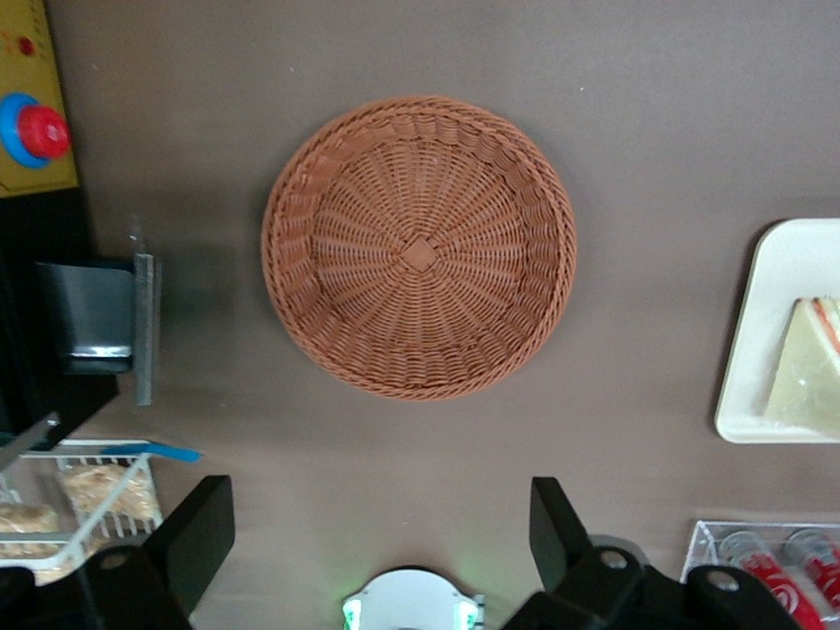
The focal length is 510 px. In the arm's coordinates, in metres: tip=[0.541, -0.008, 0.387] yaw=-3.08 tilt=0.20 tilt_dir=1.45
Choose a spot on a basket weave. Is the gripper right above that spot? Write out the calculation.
Basket weave: at (421, 242)
Going straight down, the gripper lands at: (421, 241)
Error right in the picture ≈ 0.001 m
Error up in the picture ≈ 0.000 m
Picture right, in the arm's axes = (cos(yaw), sin(yaw)) = (cos(-3.08), sin(-3.08)) = (-0.998, -0.062)
Picture up, in the arm's axes = (-sin(yaw), cos(yaw)) = (0.062, -0.998)
Move = error right * picture right + error up * picture up = 0.001 * (-0.998, -0.062) + 0.000 * (0.062, -0.998) = (-0.001, 0.000) m
Goal = tip + move = (0.541, -0.008) + (-0.001, 0.000) = (0.540, -0.008) m
Distance to move = sqrt((-0.001)^2 + 0.000^2) = 0.001 m
Lined up (within 0.02 m)? 0.001 < 0.02, so yes
